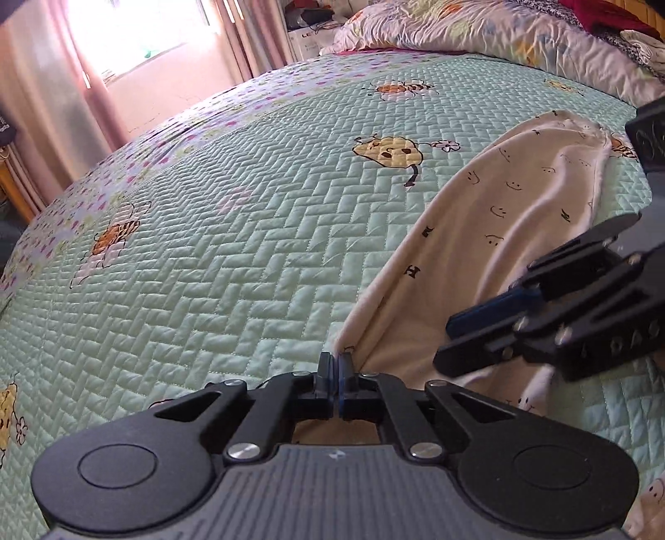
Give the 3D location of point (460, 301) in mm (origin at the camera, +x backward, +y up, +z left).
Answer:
(-176, -9, -74)

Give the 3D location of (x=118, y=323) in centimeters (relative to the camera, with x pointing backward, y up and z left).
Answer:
(-24.5, -3.5, 20.9)

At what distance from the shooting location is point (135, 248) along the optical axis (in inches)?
13.00

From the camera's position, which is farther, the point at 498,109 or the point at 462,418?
the point at 498,109

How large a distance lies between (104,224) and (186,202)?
218 millimetres

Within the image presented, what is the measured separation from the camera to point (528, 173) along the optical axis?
24.1 centimetres

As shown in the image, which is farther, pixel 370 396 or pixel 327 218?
pixel 327 218

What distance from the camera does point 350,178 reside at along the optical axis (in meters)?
0.307

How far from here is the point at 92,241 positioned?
0.406 metres

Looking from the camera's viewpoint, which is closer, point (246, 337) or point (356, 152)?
point (246, 337)

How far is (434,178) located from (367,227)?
0.308ft

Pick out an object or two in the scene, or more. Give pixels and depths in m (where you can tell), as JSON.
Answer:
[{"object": "cream garment", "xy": [491, 216], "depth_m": 0.217}, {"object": "bed", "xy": [249, 258], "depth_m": 0.257}, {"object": "crumpled floral comforter", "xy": [477, 29]}, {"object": "mint-green quilted bedspread", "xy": [199, 315], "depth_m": 0.228}]

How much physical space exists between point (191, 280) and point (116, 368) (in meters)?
0.106

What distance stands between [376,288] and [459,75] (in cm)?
65.9

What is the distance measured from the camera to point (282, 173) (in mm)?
350

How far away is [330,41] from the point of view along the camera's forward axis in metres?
1.545

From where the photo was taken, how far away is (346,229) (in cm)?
25.2

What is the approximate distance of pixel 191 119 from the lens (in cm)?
80.9
